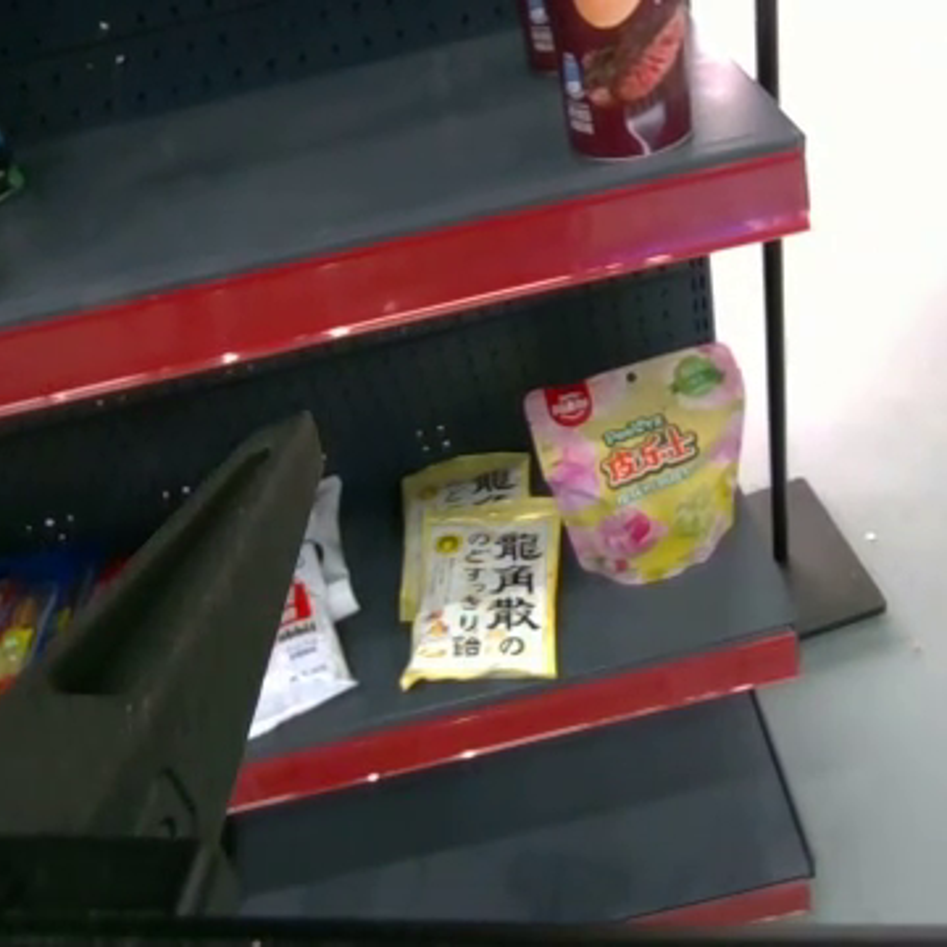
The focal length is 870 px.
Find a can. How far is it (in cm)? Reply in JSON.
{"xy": [622, 38], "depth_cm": 39.4}
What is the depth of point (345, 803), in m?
1.081
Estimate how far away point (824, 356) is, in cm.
176.5
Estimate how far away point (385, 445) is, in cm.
89.1
